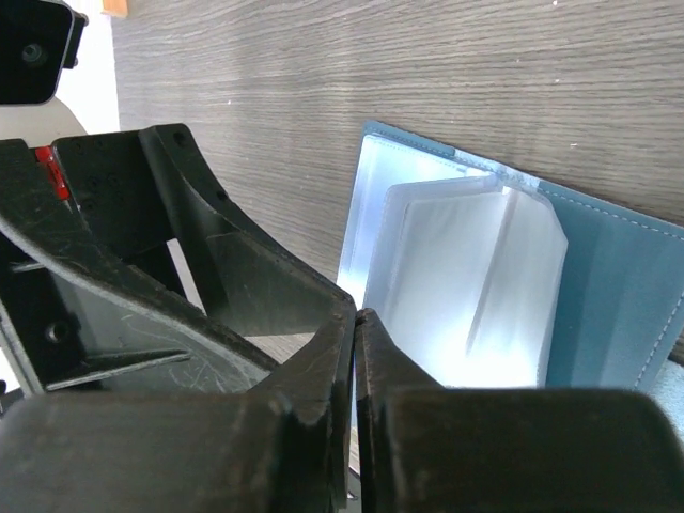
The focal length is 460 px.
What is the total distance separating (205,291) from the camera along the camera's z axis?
204 millimetres

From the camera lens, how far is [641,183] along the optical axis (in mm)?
142

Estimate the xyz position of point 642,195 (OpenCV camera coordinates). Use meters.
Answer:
(0.096, -0.020, 0.142)

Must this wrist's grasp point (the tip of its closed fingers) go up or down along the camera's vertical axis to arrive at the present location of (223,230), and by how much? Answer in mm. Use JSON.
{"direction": "up", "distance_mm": 31}

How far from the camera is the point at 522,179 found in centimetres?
17.3

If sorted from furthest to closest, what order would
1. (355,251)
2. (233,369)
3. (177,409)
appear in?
1. (355,251)
2. (233,369)
3. (177,409)

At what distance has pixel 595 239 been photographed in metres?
0.155

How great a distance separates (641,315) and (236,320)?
154 mm

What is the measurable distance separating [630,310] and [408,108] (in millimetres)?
125

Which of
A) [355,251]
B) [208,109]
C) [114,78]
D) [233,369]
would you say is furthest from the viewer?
[114,78]

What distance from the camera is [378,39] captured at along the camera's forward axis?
220 millimetres

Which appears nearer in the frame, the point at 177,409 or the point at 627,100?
the point at 177,409

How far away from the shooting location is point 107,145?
187mm

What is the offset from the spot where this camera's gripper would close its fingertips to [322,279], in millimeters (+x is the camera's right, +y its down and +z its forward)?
(-12, -11, 40)

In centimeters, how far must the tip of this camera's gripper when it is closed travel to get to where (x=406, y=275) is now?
4.2

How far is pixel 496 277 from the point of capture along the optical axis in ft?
0.589

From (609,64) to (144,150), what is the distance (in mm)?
179

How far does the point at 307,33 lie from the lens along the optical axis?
0.259 m

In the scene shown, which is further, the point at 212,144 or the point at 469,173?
the point at 212,144

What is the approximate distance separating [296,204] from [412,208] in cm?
13.0

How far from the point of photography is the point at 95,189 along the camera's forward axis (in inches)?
7.02

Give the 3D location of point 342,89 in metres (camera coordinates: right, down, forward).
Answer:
(0.001, -0.088, 0.244)

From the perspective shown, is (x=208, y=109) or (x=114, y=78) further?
(x=114, y=78)

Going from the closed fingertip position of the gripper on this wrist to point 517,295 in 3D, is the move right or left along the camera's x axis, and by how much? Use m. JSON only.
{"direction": "right", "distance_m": 0.064}

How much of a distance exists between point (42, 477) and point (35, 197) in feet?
0.443

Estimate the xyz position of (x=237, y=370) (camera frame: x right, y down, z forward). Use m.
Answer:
(-0.031, 0.034, 0.138)

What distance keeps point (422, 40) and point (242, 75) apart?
6.32 inches
